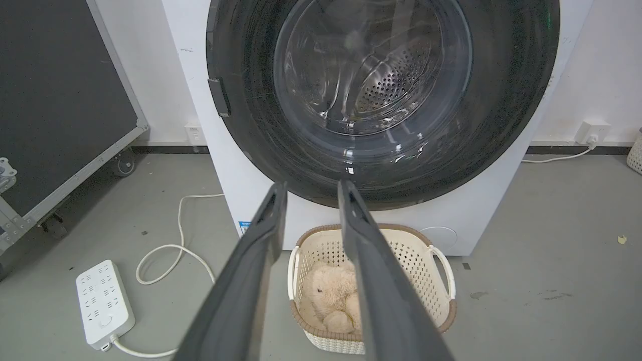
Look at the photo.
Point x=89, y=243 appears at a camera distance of 78.4 cm.
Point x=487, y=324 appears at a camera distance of 52.6 cm.
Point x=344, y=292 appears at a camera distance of 48.3 cm.
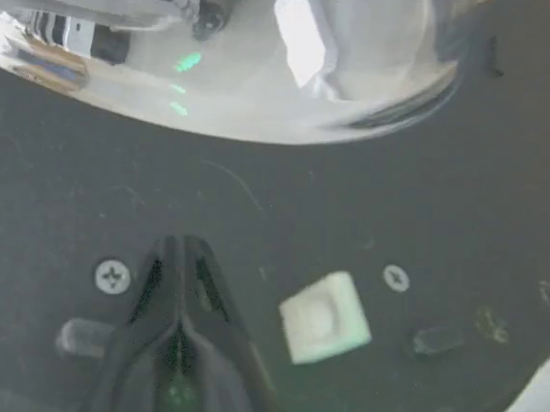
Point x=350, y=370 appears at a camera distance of 12.7 cm.
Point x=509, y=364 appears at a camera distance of 15.3 cm.
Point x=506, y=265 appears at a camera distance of 16.9 cm.
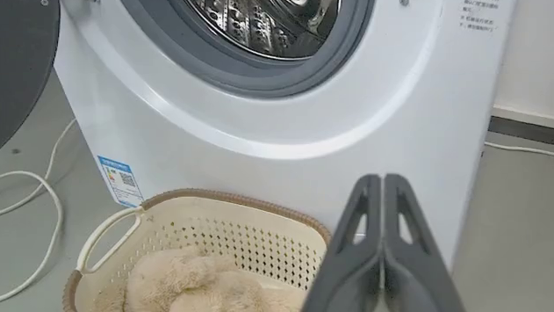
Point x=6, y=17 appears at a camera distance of 54.3 cm.
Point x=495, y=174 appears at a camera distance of 85.9 cm.
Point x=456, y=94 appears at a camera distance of 39.6 cm.
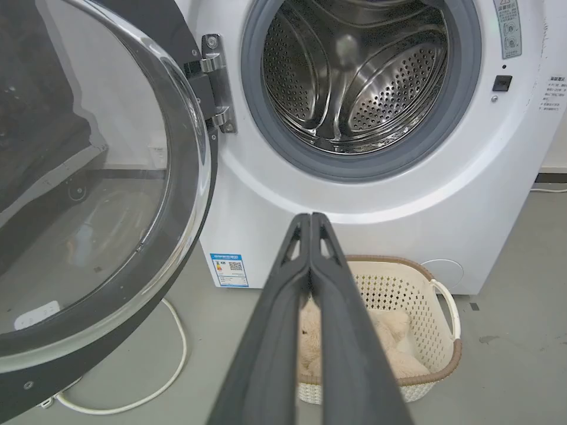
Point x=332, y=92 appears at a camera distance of 76.6 cm.
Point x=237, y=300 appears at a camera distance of 71.1 cm.
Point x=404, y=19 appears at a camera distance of 63.3 cm.
